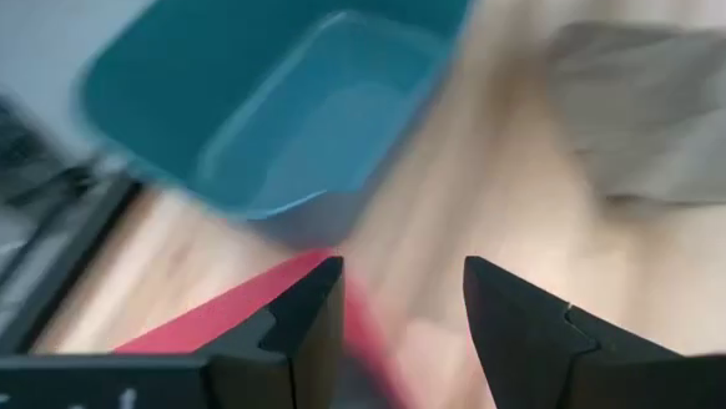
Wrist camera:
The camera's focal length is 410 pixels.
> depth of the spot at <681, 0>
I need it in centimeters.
Close to 37.9 cm.
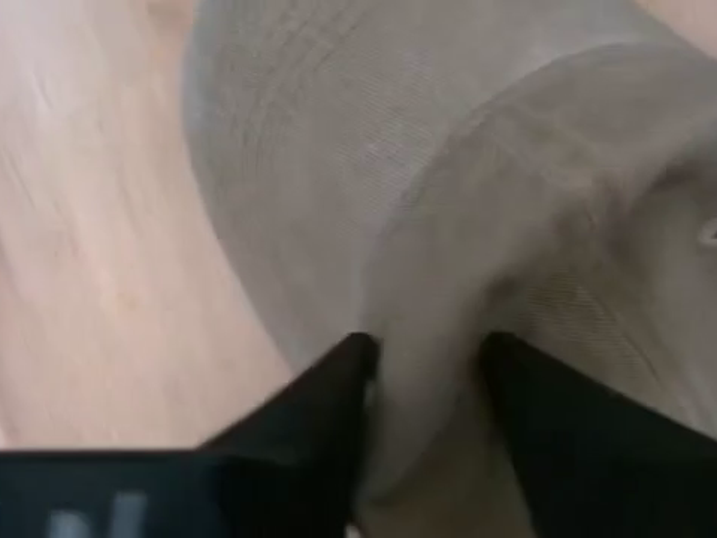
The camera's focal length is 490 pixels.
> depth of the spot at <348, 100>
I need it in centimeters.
Close to 10.7 cm.
